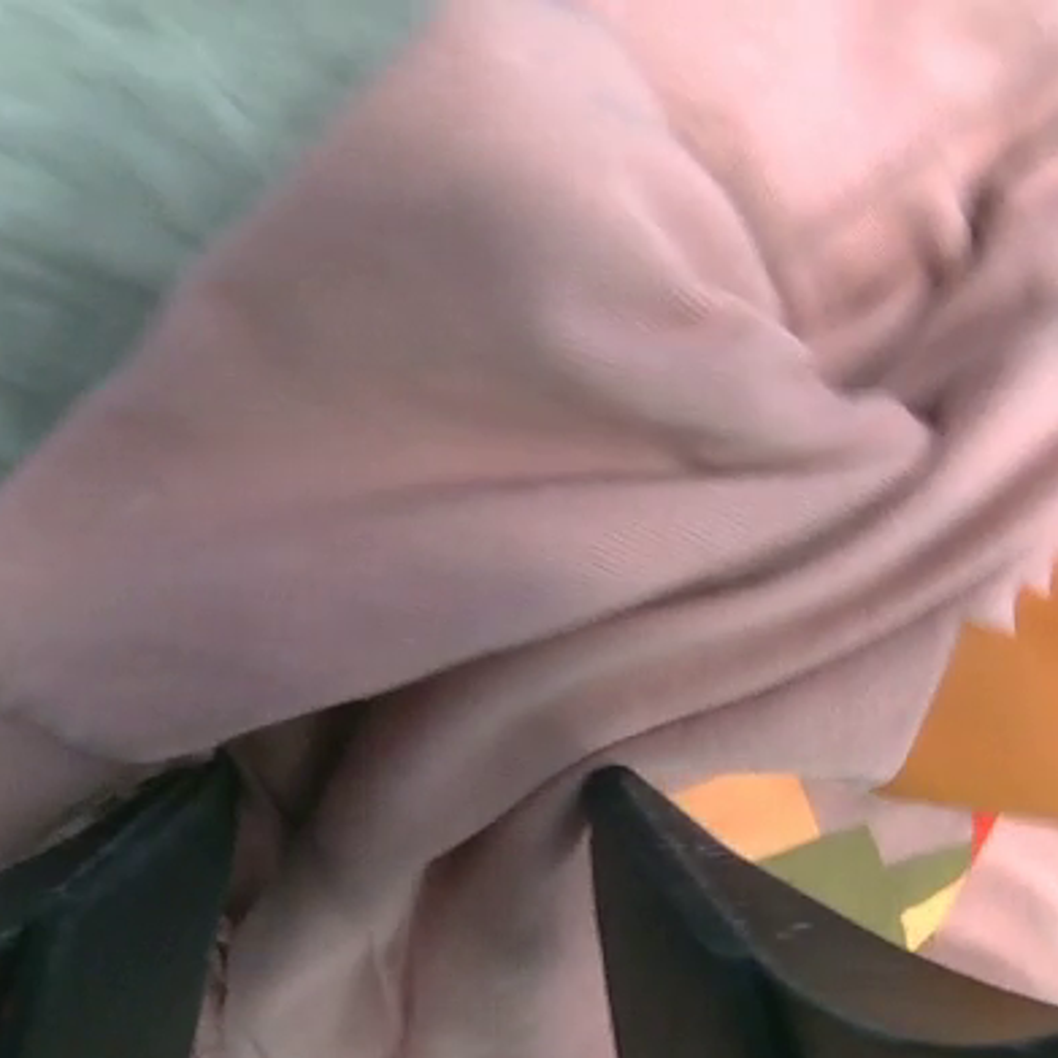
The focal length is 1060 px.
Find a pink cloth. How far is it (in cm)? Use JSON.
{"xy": [677, 358], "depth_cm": 12.3}
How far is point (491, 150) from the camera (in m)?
0.114
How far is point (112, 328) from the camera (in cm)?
12.0
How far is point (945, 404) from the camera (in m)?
0.142
